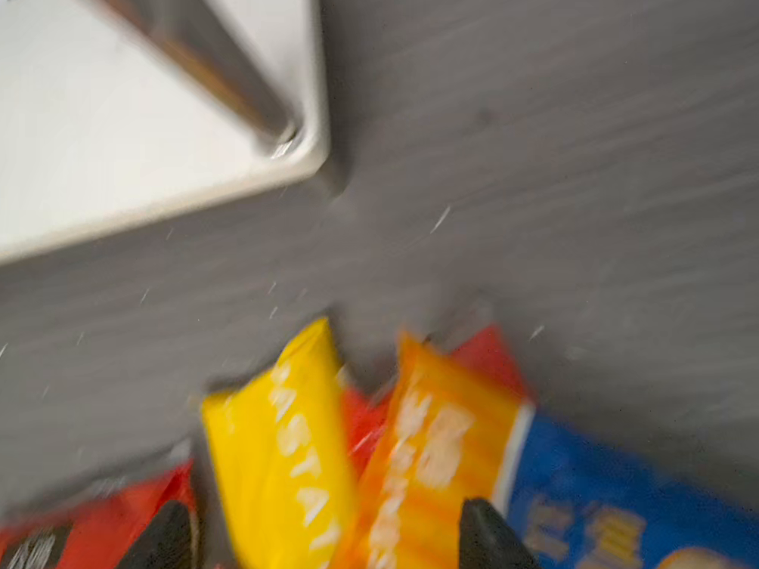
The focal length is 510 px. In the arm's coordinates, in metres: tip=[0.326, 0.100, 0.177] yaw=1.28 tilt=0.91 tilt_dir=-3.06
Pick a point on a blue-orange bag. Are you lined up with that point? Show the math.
Blue-orange bag: at (418, 521)
Going straight down, the gripper lands at: (483, 475)
Gap right in the picture: about -0.014 m
Gap up in the picture: about -0.013 m
Picture right, in the arm's axes = (cos(yaw), sin(yaw)) = (cos(1.28), sin(1.28)) = (0.287, 0.958)
Picture up, in the arm's axes = (-sin(yaw), cos(yaw)) = (-0.958, 0.287)
Move = gap right * picture right + gap up * picture up = -0.014 * (0.287, 0.958) + (-0.013) * (-0.958, 0.287) = (0.008, -0.017) m
Goal = tip + move = (0.326, 0.100) + (0.008, -0.017) = (0.334, 0.083) m
Distance to move = sqrt(0.008^2 + (-0.017)^2) = 0.019 m
Lined up (within 0.02 m)? 0.019 < 0.02, so yes
